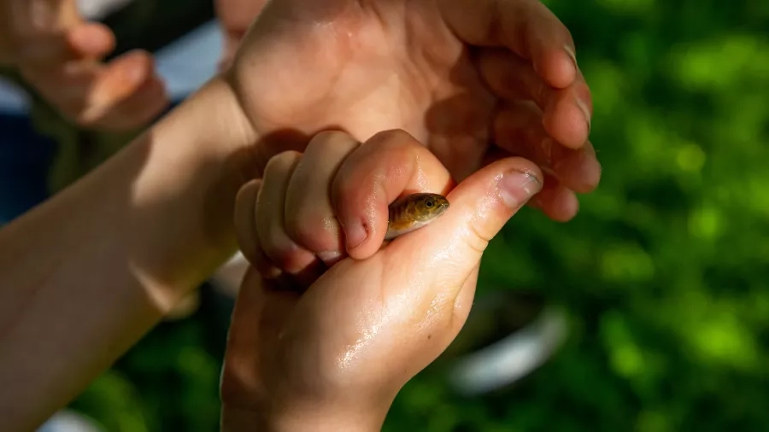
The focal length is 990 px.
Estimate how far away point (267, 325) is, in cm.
33.2
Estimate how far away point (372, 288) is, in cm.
30.5
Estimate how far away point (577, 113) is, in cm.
31.2
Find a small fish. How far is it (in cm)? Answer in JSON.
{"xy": [414, 213], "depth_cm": 30.3}
